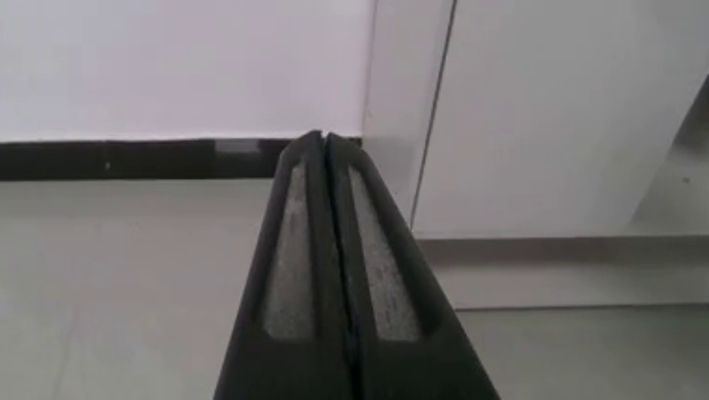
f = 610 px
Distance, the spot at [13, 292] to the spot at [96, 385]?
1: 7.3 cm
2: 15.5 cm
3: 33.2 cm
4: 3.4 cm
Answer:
2: 15.5 cm
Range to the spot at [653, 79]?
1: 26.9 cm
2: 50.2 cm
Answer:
2: 50.2 cm
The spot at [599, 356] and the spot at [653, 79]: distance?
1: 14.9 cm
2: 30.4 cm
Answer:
2: 30.4 cm
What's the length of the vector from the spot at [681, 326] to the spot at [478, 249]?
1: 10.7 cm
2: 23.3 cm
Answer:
2: 23.3 cm
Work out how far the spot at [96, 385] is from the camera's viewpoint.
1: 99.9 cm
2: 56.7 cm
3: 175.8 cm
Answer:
2: 56.7 cm
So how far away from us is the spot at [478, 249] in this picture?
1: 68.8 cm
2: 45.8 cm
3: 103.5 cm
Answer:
1: 68.8 cm
